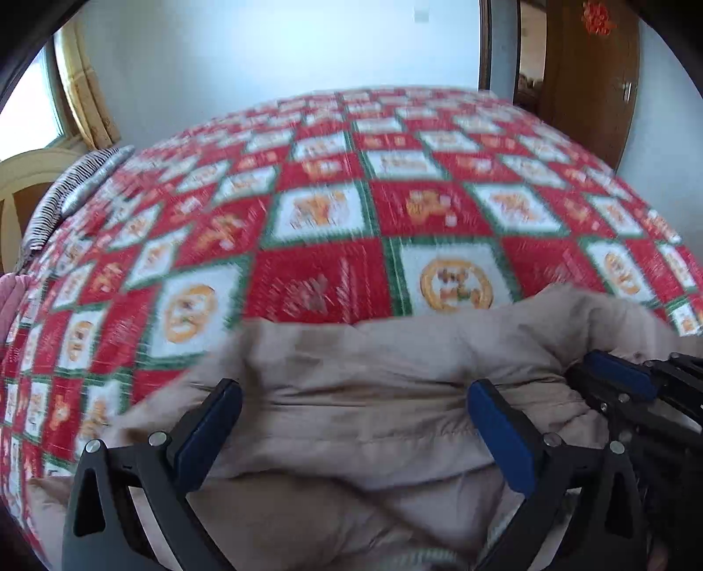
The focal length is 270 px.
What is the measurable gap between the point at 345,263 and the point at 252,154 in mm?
318

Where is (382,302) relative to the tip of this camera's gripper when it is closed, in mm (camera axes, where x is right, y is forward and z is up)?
(17, 36, 35)

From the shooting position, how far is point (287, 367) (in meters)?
0.113

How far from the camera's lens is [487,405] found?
0.088m

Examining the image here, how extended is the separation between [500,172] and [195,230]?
359 mm

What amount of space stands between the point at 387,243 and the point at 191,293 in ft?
0.521

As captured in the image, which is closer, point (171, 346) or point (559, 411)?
point (559, 411)

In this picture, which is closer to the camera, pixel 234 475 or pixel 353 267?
pixel 234 475

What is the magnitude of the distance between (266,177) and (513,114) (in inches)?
24.46

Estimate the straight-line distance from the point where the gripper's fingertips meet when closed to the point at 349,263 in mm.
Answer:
84

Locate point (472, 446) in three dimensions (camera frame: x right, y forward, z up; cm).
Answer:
(4.7, 9.0, -5.8)

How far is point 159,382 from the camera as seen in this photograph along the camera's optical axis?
5.75 inches

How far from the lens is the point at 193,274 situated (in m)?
0.199

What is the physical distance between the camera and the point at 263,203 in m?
0.250

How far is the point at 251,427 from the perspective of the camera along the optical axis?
10.1cm

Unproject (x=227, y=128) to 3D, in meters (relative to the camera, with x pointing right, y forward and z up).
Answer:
(-0.344, 0.561, 0.474)

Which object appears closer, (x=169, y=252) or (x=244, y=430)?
(x=244, y=430)

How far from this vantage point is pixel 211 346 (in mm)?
158

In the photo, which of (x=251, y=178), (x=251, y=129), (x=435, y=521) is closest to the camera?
(x=435, y=521)

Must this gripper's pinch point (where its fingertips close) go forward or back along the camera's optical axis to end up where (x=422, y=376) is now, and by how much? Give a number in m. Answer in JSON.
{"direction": "back", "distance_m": 0.019}

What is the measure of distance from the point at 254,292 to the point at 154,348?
93 mm

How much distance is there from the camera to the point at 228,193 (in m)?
0.287

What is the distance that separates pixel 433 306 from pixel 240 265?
0.146 metres

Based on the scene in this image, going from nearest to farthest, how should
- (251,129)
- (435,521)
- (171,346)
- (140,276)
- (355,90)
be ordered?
1. (435,521)
2. (171,346)
3. (140,276)
4. (251,129)
5. (355,90)

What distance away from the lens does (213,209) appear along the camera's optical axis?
0.265m

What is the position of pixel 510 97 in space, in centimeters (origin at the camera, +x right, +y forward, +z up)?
(220.8, 251.3, 291.6)

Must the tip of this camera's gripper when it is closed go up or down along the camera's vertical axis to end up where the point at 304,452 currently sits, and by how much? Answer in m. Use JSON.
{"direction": "down", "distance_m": 0.024}
